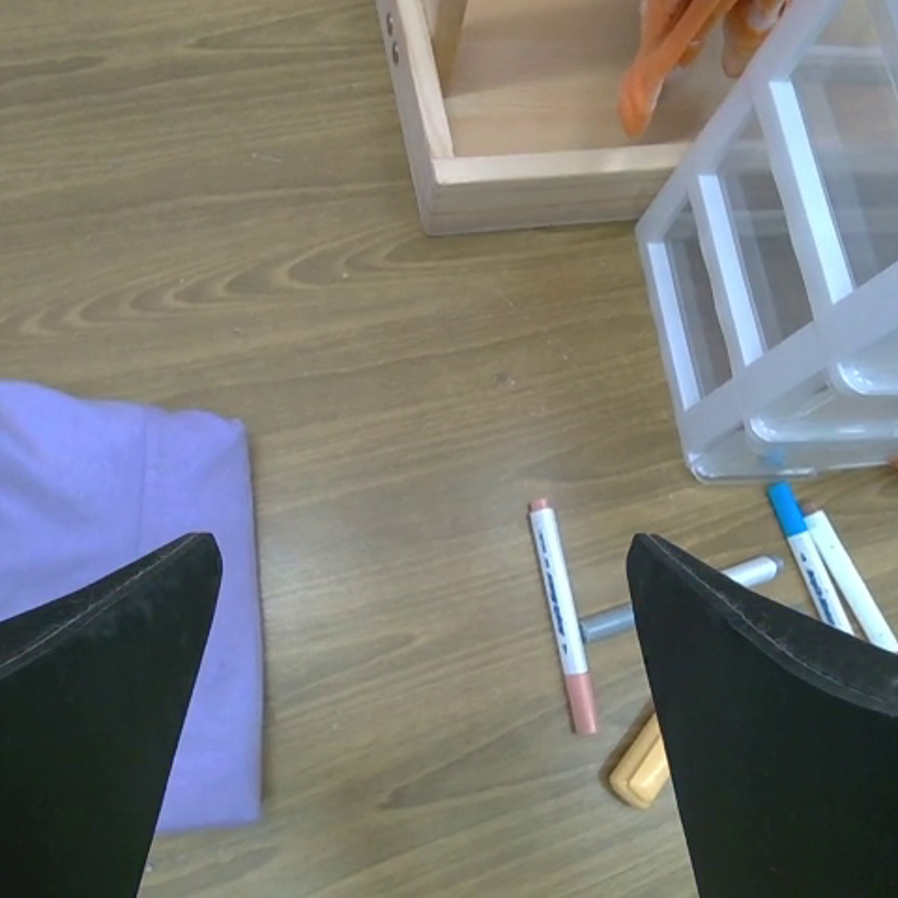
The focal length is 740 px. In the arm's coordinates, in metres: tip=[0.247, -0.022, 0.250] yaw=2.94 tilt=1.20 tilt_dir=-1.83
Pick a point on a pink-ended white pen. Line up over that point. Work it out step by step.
Pink-ended white pen: pixel (545, 532)
Going straight down, the gripper lands at: (369, 640)
Gap right in the picture ≈ 0.092 m
Gap up in the picture ≈ 0.056 m
Picture right, in the arm's axes = (cos(yaw), sin(yaw)) = (cos(2.94), sin(2.94)) = (-0.980, 0.200)
Picture up, in the arm's axes = (-sin(yaw), cos(yaw)) = (-0.200, -0.980)
Move = gap right × picture right + gap up × picture up = 0.092 × (-0.980, 0.200) + 0.056 × (-0.200, -0.980) = (-0.101, -0.036) m
New position = tip + move = (0.247, -0.022) + (-0.101, -0.036) = (0.146, -0.058) m
Distance to move = √((-0.101)² + (-0.036)²) = 0.107 m
Lined up to begin with (within 0.02 m)? 0.107 ≥ 0.02, so no
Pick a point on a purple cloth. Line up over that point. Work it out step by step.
Purple cloth: pixel (0, 494)
Going straight down, the gripper lands at: (369, 640)
Gap right in the picture ≈ -0.167 m
Gap up in the picture ≈ 0.058 m
Picture right, in the arm's axes = (cos(yaw), sin(yaw)) = (cos(2.94), sin(2.94)) = (-0.980, 0.200)
Picture up, in the arm's axes = (-sin(yaw), cos(yaw)) = (-0.200, -0.980)
Move = gap right × picture right + gap up × picture up = -0.167 × (-0.980, 0.200) + 0.058 × (-0.200, -0.980) = (0.152, -0.090) m
New position = tip + move = (0.247, -0.022) + (0.152, -0.090) = (0.399, -0.112) m
Distance to move = √(0.152² + (-0.090)²) = 0.177 m
Lined up to begin with (within 0.02 m)? 0.177 ≥ 0.02, so no
